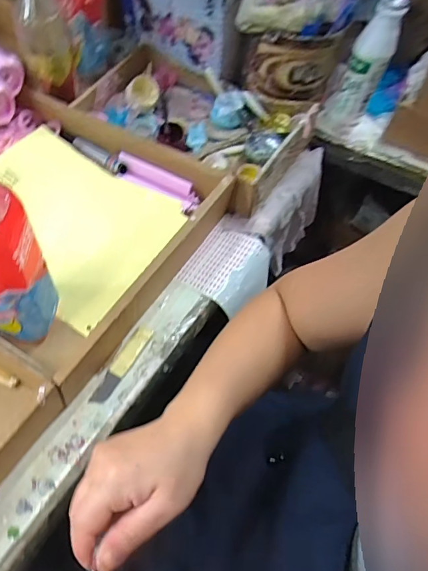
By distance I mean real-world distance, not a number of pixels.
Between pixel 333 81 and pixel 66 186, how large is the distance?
1.463 feet

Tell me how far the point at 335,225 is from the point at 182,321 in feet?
1.82

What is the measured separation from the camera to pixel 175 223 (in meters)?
0.60

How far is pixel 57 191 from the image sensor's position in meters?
0.59

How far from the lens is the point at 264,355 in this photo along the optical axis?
38.0 centimetres

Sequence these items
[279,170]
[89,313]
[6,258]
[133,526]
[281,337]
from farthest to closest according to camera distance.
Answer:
[279,170] → [89,313] → [281,337] → [6,258] → [133,526]

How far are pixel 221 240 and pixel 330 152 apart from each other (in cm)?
26.6

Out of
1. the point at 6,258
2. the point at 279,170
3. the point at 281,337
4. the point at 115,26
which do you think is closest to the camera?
the point at 6,258

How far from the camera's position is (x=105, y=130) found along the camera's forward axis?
0.65m

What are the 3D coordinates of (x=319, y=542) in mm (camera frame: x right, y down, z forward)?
(71, 172, 277)

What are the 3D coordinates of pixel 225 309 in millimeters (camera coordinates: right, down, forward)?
(11, 34, 554)

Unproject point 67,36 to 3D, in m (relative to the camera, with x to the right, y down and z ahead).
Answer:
(-0.205, -0.325, 0.648)

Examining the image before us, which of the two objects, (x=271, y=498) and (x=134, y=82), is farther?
(x=134, y=82)

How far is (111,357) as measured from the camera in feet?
1.53

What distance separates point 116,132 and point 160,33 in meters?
0.18

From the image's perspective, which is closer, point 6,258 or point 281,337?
point 6,258

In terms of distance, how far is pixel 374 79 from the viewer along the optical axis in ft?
2.34

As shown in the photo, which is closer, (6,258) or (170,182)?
(6,258)

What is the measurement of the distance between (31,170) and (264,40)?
0.36m

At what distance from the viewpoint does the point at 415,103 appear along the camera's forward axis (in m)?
0.72

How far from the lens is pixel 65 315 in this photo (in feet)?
1.59

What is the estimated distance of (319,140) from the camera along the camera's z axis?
2.476ft

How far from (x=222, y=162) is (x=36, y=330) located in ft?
1.24
